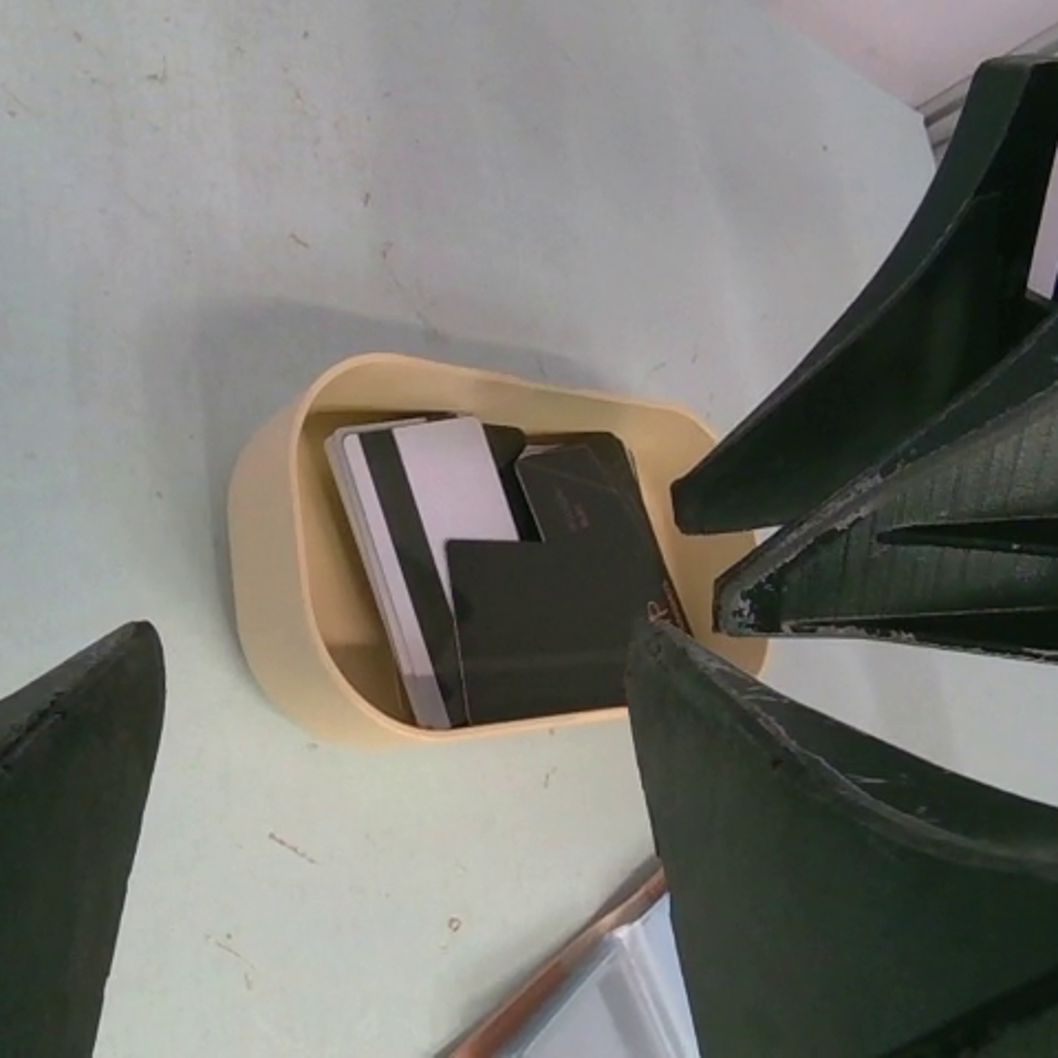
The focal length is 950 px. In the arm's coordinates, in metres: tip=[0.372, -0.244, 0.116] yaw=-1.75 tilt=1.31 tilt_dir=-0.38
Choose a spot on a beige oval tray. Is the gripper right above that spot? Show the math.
Beige oval tray: pixel (311, 633)
Where the gripper would land: (136, 732)
Gap right in the image ~ 0.023 m
Gap up in the image ~ 0.019 m
Image right, in the arm's axes = (cos(yaw), sin(yaw)) = (cos(-1.75), sin(-1.75)) = (-0.178, -0.984)
Image up, in the arm's axes = (-sin(yaw), cos(yaw)) = (0.984, -0.178)
Move = gap right * image right + gap up * image up = 0.023 * (-0.178, -0.984) + 0.019 * (0.984, -0.178) = (0.015, -0.026) m
Target = tip + move = (0.372, -0.244) + (0.015, -0.026) = (0.387, -0.270) m
Distance to move = sqrt(0.015**2 + (-0.026)**2) = 0.030 m
Lined up (within 0.02 m)? 0.030 >= 0.02, so no
